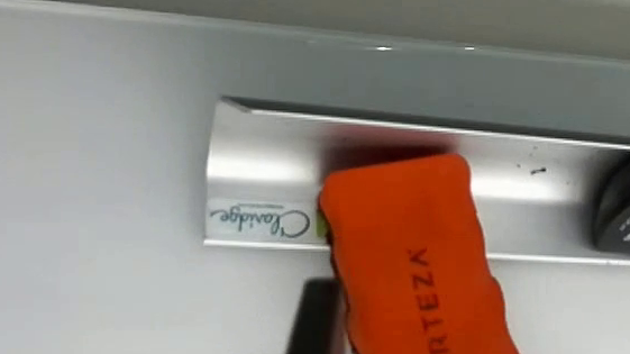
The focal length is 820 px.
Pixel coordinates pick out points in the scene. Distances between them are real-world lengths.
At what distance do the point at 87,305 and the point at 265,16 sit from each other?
0.139 m

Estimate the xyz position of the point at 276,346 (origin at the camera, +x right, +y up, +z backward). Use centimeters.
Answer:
(-1.4, -6.4, -31.0)

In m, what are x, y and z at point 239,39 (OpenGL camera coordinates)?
(-0.029, 0.054, -0.336)

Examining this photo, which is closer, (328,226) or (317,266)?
(328,226)

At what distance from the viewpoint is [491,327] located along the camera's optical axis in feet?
0.883

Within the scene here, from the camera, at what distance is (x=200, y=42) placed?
333 mm

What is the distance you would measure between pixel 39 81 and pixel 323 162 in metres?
0.108

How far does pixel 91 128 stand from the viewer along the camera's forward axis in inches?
12.45

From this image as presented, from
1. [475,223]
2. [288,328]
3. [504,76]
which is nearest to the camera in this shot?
[475,223]

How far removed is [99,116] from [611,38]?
0.245 m

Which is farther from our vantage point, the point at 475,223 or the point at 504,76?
the point at 504,76

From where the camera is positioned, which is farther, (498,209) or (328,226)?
(498,209)

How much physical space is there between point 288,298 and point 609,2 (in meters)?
0.222

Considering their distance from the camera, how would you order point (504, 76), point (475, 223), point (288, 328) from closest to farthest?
1. point (475, 223)
2. point (288, 328)
3. point (504, 76)

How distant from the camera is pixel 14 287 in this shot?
300mm

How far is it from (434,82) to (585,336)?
4.91 inches

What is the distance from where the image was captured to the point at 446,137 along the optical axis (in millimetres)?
288

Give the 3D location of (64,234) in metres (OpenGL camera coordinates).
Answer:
(-0.088, -0.021, -0.306)

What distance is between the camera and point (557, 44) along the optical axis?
1.299 ft

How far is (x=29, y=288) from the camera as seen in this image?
0.300m

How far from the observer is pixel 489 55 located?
35.8 centimetres

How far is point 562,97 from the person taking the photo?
0.360 meters

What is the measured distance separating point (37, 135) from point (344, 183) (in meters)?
0.117
